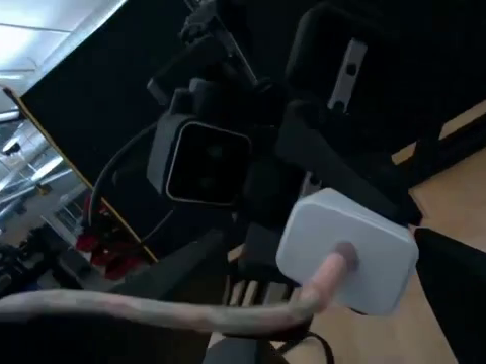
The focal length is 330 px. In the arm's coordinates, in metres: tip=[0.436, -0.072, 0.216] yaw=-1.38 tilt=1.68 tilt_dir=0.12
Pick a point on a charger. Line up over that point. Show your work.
Charger: pixel (348, 254)
Where the gripper would land: (318, 242)
Error right in the picture: about 0.006 m
Error up in the picture: about -0.009 m
Picture right, in the arm's axes = (cos(yaw), sin(yaw)) = (cos(-1.38), sin(-1.38)) = (0.190, -0.982)
Picture up, in the arm's axes = (-sin(yaw), cos(yaw)) = (0.982, 0.190)
Move = error right * picture right + error up * picture up = 0.006 * (0.190, -0.982) + (-0.009) * (0.982, 0.190) = (-0.008, -0.008) m
New position = tip + move = (0.436, -0.072) + (-0.008, -0.008) = (0.428, -0.080) m
Length of the move = sqrt((-0.008)^2 + (-0.008)^2) = 0.011 m
Already lined up (within 0.02 m)? 0.011 < 0.02, so yes
